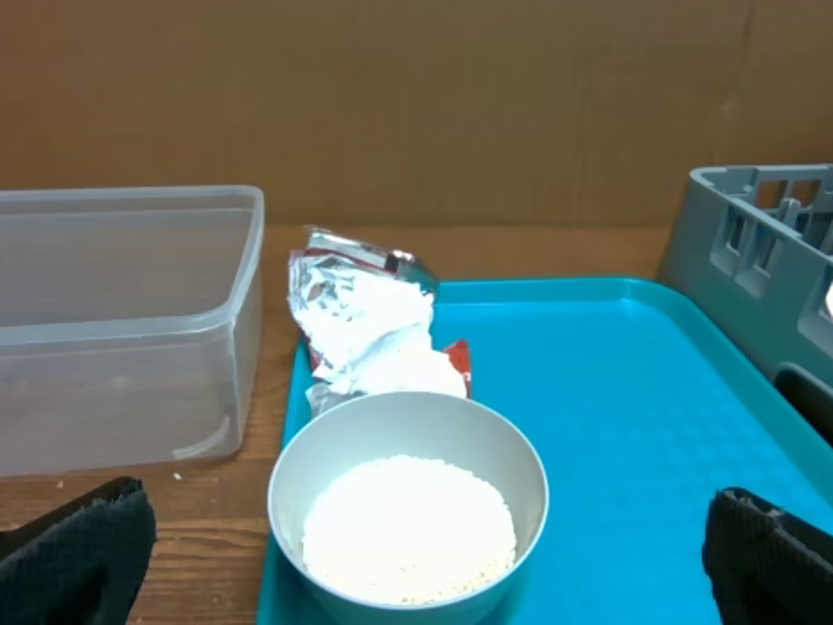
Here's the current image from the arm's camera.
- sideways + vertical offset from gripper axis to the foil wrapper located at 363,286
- Left: 4.6 cm; down: 8.9 cm.
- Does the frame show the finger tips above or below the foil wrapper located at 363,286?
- Below.
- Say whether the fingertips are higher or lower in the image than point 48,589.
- Higher.
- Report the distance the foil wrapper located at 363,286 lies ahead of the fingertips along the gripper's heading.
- 28.4 cm.
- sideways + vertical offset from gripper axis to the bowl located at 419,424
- Left: 0.6 cm; down: 11.7 cm.
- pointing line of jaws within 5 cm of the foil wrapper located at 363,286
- No.
